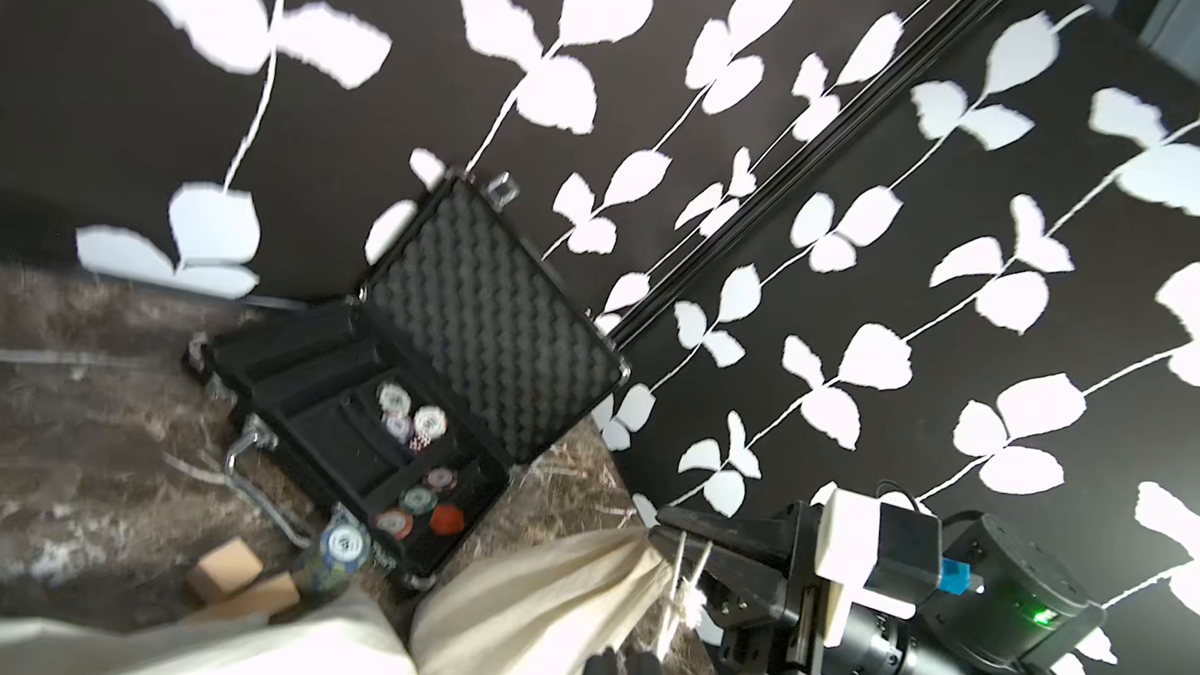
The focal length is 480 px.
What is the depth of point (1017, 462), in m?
0.66
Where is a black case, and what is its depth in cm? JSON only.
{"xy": [460, 322], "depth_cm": 60.4}
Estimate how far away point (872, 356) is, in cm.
77.1
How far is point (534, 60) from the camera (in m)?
0.49
